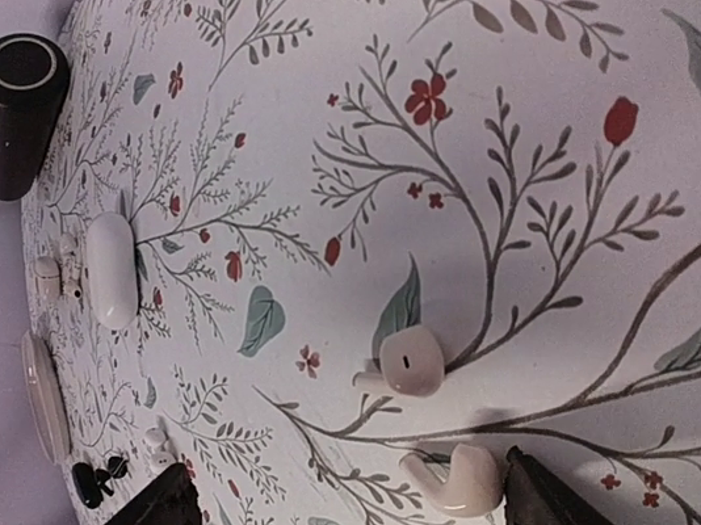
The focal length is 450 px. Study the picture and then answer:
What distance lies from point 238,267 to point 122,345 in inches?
6.14

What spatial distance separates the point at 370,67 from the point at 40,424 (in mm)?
699

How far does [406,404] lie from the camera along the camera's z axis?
11.6 centimetres

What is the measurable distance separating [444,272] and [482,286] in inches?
0.42

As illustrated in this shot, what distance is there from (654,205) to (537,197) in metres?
0.025

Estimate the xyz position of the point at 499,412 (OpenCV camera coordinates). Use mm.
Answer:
(35, 36, 98)

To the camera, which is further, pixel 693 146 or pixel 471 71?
pixel 471 71

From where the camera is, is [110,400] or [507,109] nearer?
[507,109]

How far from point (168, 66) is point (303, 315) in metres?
0.149

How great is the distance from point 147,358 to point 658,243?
24.7 centimetres

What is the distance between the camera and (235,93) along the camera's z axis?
0.158 m

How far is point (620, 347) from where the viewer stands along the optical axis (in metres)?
0.079

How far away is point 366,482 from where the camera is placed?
0.420ft

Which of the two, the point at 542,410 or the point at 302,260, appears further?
the point at 302,260

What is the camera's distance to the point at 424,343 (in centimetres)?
10.2

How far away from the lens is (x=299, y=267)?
0.140 m

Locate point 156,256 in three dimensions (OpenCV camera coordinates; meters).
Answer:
(-0.098, -0.003, 0.213)

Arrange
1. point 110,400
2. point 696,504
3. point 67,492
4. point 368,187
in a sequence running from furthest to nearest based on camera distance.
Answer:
point 67,492
point 110,400
point 368,187
point 696,504

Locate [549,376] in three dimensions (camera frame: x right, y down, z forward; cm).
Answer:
(4.4, 2.5, 8.9)

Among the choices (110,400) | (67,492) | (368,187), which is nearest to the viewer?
(368,187)

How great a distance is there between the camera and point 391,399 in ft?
0.392

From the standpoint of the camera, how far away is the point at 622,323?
0.257 ft

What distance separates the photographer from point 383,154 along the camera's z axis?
0.115m
